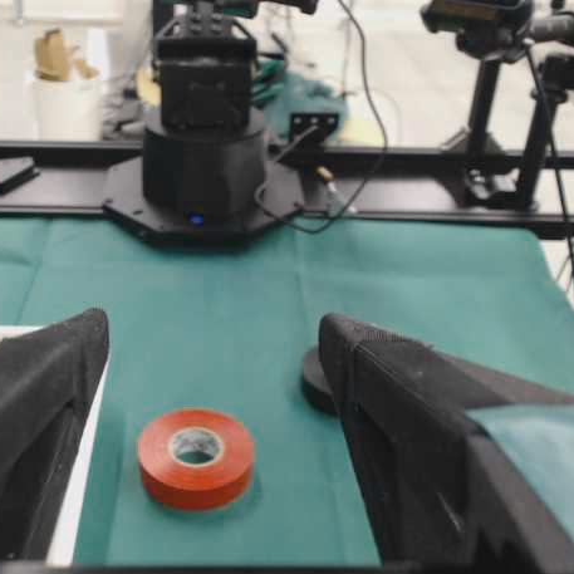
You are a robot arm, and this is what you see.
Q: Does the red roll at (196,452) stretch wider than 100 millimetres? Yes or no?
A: no
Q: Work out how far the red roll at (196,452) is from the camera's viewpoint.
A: 53.6 centimetres
